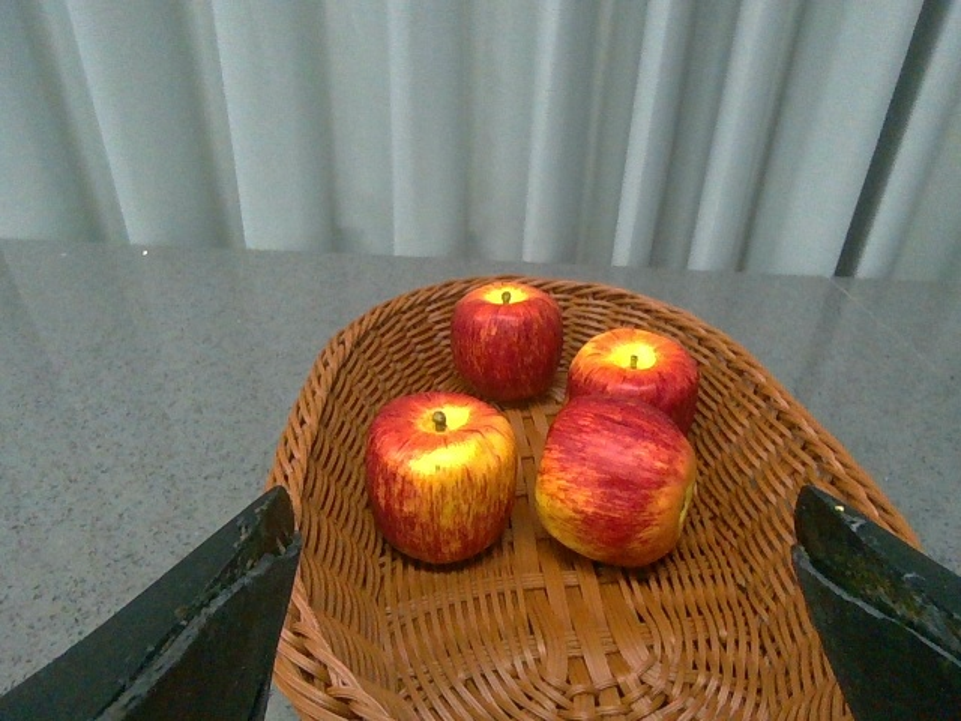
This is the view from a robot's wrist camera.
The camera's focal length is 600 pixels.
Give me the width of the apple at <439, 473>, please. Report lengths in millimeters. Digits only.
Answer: 62
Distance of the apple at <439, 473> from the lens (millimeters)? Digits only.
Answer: 235
